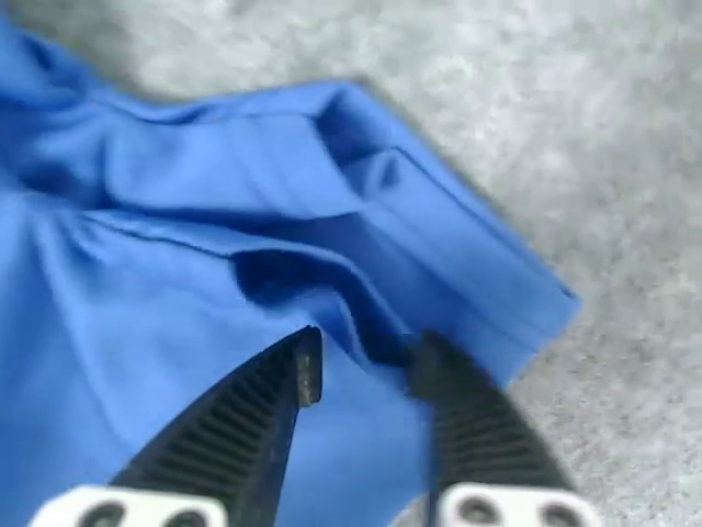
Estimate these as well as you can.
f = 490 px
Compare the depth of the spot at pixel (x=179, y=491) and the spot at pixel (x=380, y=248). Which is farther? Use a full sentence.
Comparing the spot at pixel (x=179, y=491) with the spot at pixel (x=380, y=248), the object at greater depth is the spot at pixel (x=380, y=248).
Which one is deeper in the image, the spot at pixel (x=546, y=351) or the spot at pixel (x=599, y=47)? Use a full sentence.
In this photo, of the spot at pixel (x=599, y=47) and the spot at pixel (x=546, y=351), the more distant one is the spot at pixel (x=546, y=351).
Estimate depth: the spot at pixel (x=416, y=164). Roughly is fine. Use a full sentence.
In this image, the depth of the spot at pixel (x=416, y=164) is roughly 4 inches.
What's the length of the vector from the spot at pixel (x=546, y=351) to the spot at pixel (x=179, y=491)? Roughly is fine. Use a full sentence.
The direct distance between the spot at pixel (x=546, y=351) and the spot at pixel (x=179, y=491) works out to 4 inches.
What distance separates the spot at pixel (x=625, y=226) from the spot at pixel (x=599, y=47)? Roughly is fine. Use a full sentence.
The segment joining the spot at pixel (x=625, y=226) and the spot at pixel (x=599, y=47) has a length of 2 inches.
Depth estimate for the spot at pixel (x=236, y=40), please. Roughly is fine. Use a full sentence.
The range from the camera to the spot at pixel (x=236, y=40) is 4 inches.
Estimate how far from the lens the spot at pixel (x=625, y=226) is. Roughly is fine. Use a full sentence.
Measured from the camera, the spot at pixel (x=625, y=226) is 5 inches away.
